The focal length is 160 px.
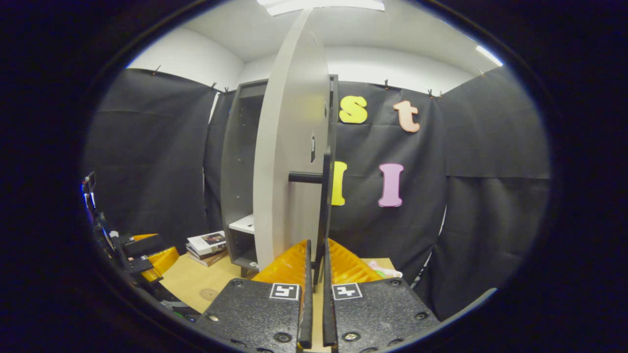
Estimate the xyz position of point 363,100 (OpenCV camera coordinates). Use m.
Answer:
(0.328, -0.605, 0.893)

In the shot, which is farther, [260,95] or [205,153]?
[205,153]

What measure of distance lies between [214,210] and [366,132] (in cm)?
131.1

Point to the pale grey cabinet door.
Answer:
[289,162]

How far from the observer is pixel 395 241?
904mm

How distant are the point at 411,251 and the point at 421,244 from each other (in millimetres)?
96

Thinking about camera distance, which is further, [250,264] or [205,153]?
[205,153]

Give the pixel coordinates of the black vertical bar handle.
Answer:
(326, 196)

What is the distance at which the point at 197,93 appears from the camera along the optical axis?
0.83 metres

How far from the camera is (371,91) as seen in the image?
888 millimetres

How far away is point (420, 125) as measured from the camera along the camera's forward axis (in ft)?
2.75

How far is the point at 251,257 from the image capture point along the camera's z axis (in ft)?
1.96

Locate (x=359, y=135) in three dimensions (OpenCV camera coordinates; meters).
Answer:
(0.286, -0.315, 0.921)

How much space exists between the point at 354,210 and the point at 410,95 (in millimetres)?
1034

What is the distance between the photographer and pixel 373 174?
907 millimetres

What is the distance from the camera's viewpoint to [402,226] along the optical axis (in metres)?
0.89

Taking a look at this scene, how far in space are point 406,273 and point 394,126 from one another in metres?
1.30

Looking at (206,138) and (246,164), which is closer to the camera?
(246,164)

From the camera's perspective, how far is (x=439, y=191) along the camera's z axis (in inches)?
32.41
